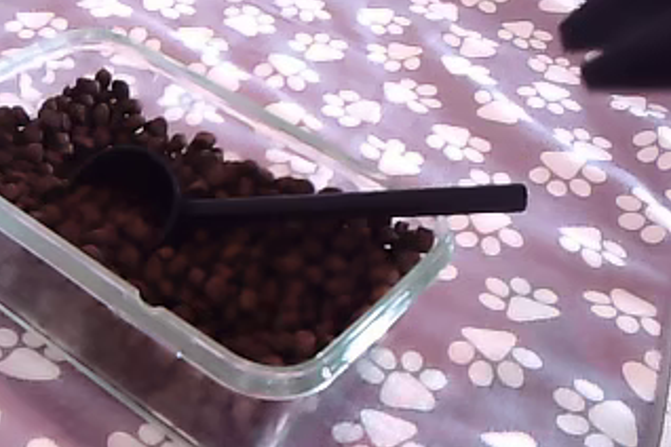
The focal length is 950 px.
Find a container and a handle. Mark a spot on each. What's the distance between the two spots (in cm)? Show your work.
Container: at (165, 367), depth ≈ 30.1 cm
Handle: at (488, 197), depth ≈ 32.4 cm
Offset across the image ≈ 12.2 cm
Depth offset = 32.4 − 30.1 = 2.3 cm
Distance = √(offset across the image² + depth offset²) = √(12.2² + 2.3²) = 12.4 cm
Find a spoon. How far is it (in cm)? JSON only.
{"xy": [131, 167], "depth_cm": 35.7}
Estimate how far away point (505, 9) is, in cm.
60.9
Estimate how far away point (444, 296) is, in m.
0.399
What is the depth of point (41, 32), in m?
0.514
